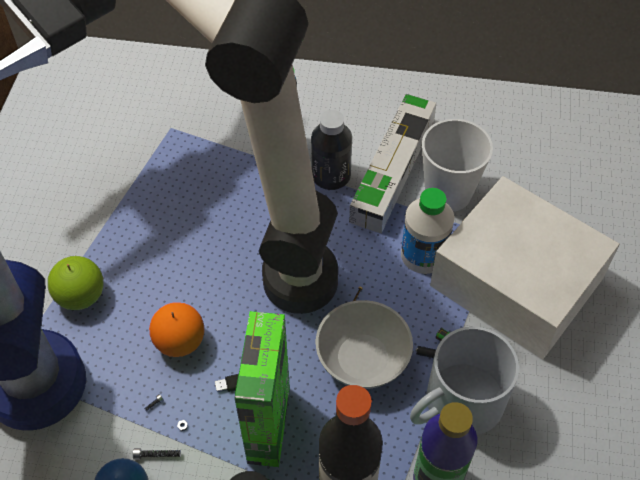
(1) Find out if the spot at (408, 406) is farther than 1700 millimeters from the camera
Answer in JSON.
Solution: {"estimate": false}
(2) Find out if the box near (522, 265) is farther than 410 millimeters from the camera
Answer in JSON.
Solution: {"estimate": true}
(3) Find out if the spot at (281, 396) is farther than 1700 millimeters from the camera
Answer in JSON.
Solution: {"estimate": false}
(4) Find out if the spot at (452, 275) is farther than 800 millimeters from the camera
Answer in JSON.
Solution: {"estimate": true}
